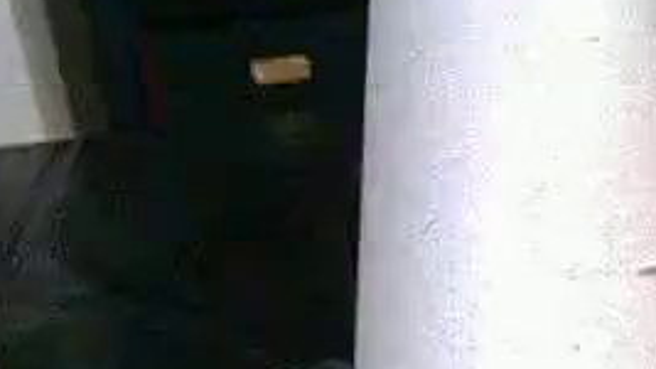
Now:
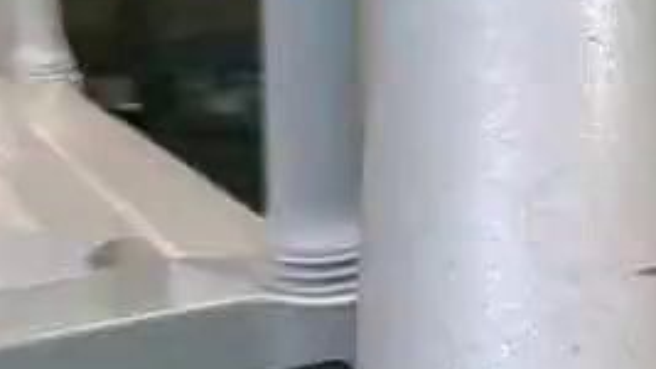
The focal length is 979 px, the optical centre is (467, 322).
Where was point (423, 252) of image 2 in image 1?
moved
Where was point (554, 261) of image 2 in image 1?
moved
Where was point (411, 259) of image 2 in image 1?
moved
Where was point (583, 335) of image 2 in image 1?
moved
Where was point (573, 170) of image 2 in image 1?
moved
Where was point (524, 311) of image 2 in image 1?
moved
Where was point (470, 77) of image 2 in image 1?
moved
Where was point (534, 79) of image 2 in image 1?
moved
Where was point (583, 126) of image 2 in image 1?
moved
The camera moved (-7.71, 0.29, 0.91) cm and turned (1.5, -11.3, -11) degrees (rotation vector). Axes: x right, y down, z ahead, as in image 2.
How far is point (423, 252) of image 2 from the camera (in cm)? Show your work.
In image 1: it moved, so can't triangulate
Estimated depth ≈ 10.0 cm
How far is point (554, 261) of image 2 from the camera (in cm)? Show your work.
In image 1: it moved, so can't triangulate
Estimated depth ≈ 9.6 cm
